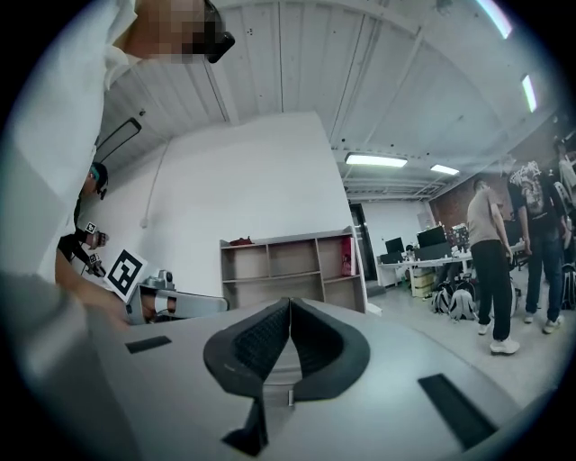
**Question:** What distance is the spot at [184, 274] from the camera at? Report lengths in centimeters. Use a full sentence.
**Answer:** Looking through the camera, the spot at [184, 274] is about 90.7 centimetres away.

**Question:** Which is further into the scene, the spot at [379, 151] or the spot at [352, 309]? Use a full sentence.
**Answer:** Between the spot at [379, 151] and the spot at [352, 309], the one lying at greater depth is the spot at [379, 151].

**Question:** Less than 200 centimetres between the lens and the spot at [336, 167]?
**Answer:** Yes

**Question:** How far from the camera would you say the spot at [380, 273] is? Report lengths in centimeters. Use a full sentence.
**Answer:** The distance between the camera and the spot at [380, 273] comes out to 349.4 centimetres.

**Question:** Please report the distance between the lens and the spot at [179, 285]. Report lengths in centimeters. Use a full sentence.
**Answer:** The camera is separated from the spot at [179, 285] by 88.0 centimetres.

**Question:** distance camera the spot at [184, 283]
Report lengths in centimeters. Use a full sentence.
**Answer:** The photo places the spot at [184, 283] at a depth of 88.8 centimetres.

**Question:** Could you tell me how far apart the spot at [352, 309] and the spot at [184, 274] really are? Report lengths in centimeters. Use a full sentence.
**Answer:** Going straight from the spot at [352, 309] to the spot at [184, 274] covers 131.7 centimetres.

